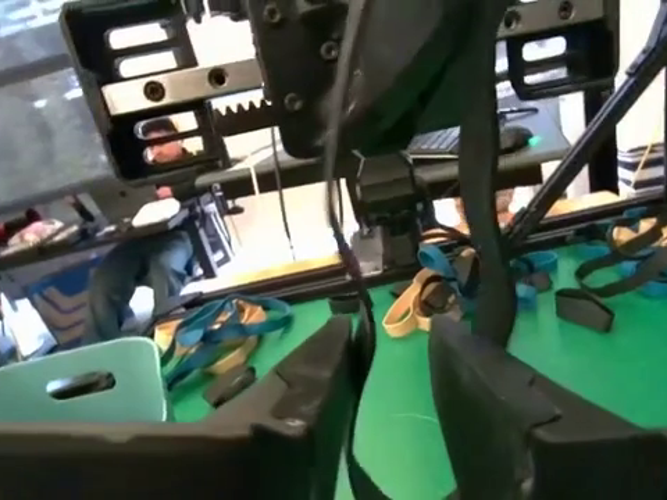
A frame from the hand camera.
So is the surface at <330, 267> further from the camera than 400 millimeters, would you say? Yes
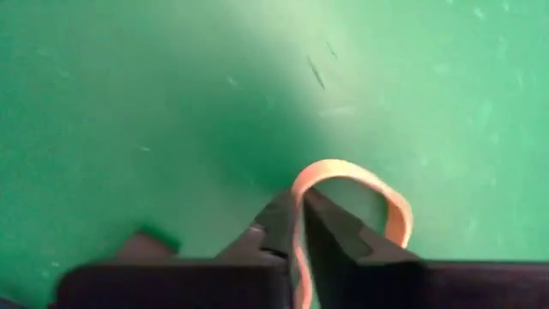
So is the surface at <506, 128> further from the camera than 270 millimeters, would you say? No
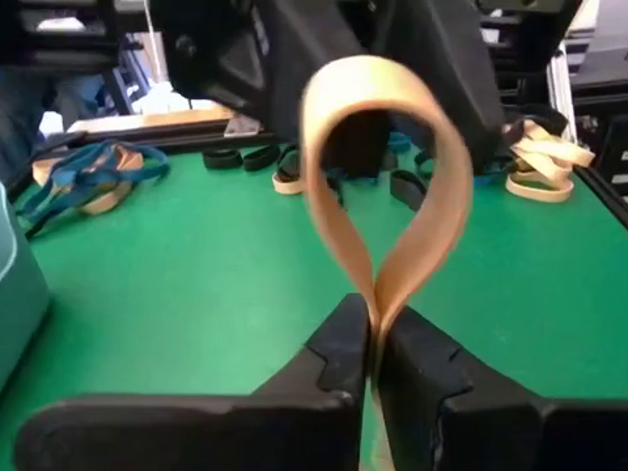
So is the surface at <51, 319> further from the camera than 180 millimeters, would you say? Yes
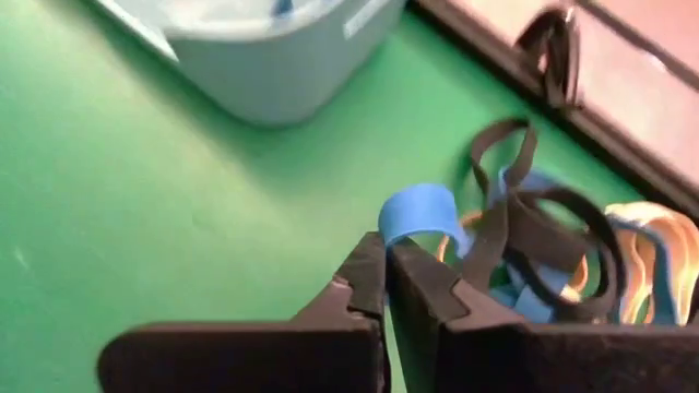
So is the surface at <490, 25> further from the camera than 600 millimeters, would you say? No
